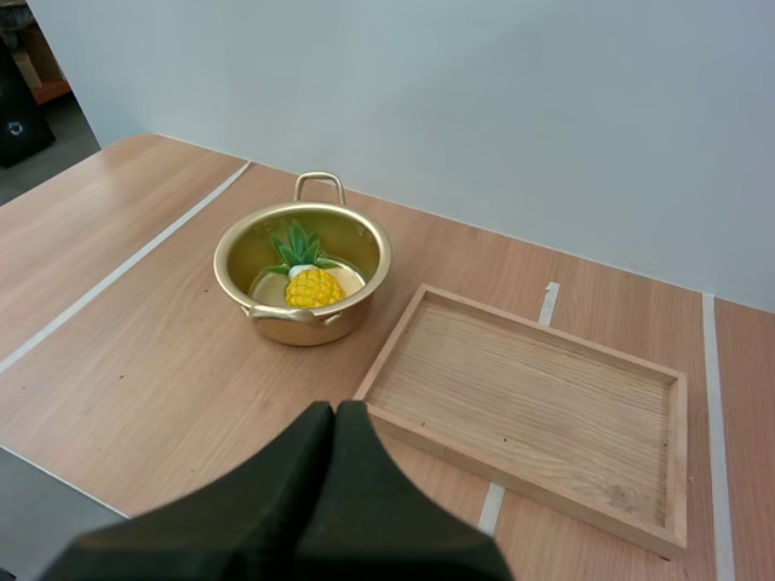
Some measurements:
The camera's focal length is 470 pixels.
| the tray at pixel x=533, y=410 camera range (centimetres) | 40.5 |
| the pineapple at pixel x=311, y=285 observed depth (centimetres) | 43.2 |
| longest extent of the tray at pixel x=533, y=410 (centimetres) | 26.0 |
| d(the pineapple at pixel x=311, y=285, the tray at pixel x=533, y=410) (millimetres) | 226 |
